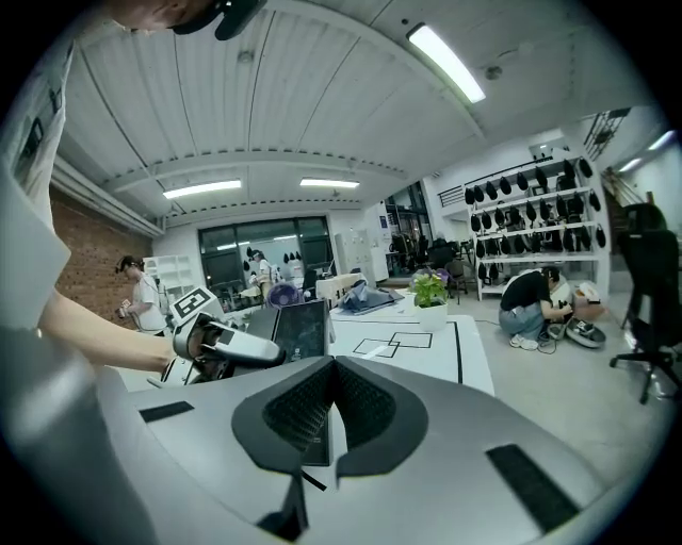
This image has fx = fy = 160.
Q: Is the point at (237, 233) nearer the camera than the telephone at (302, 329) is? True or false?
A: False
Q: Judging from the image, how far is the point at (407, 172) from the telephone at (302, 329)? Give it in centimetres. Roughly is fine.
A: 441 centimetres
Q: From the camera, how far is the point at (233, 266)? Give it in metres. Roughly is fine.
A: 3.57 metres
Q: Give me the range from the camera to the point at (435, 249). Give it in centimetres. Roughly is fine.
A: 287 centimetres
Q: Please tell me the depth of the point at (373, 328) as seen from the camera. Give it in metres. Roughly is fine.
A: 0.46 metres
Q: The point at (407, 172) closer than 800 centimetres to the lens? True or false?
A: True
